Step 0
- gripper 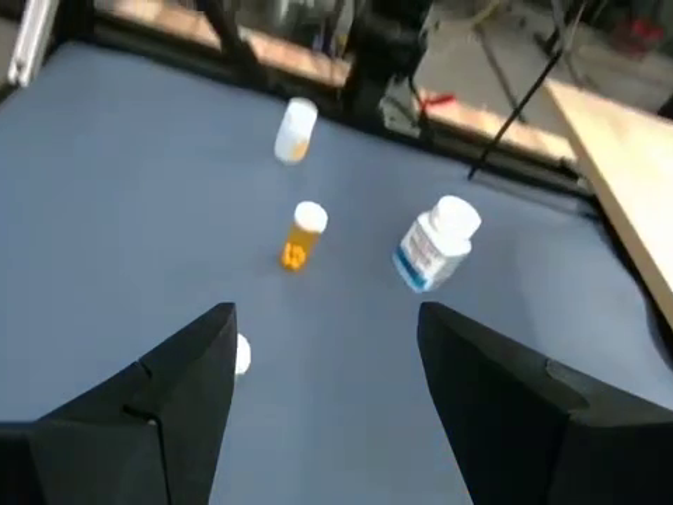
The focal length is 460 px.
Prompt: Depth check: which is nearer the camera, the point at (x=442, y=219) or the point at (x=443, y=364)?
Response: point at (x=443, y=364)

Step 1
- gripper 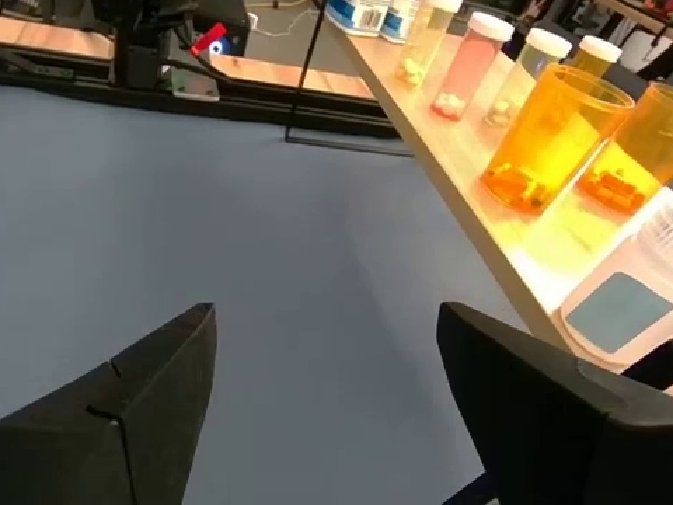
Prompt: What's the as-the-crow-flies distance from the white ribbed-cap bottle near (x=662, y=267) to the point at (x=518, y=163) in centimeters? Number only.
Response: 9.7

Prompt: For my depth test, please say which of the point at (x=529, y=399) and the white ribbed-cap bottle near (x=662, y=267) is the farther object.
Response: white ribbed-cap bottle near (x=662, y=267)

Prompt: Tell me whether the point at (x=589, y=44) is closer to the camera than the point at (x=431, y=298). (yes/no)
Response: Yes.

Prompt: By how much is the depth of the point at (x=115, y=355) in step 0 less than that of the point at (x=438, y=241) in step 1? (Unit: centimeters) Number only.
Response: 16.1

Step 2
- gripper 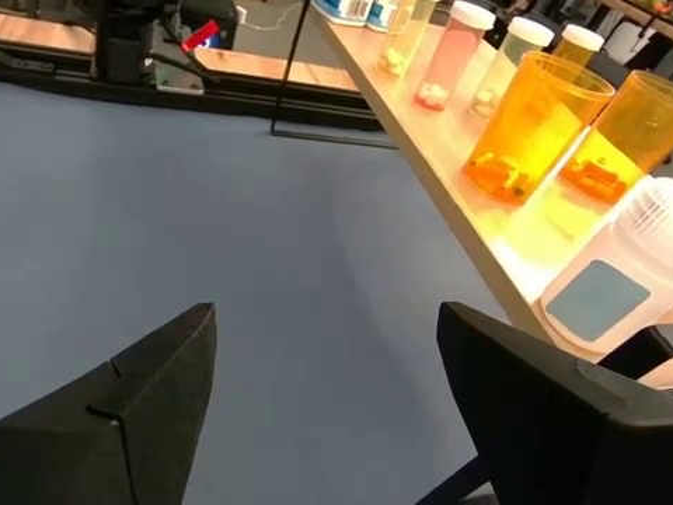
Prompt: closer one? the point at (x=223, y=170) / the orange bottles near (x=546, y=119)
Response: orange bottles near (x=546, y=119)

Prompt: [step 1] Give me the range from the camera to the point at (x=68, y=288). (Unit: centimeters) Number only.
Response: 28.7

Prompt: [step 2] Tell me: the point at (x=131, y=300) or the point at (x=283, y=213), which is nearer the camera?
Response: point at (x=131, y=300)

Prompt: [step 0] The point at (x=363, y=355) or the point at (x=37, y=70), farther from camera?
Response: point at (x=37, y=70)

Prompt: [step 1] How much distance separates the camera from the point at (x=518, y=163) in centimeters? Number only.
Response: 24.0

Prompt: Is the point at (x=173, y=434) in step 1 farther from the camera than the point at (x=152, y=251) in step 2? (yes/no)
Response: No.

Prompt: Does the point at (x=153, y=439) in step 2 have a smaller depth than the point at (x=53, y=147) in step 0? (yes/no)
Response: Yes.

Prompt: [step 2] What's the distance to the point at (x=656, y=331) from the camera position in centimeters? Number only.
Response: 14.7

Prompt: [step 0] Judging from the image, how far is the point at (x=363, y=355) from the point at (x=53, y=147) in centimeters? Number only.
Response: 33.8

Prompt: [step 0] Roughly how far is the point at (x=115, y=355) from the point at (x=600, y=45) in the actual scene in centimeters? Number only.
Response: 474.5

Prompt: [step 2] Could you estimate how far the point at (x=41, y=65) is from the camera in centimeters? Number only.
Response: 42.2

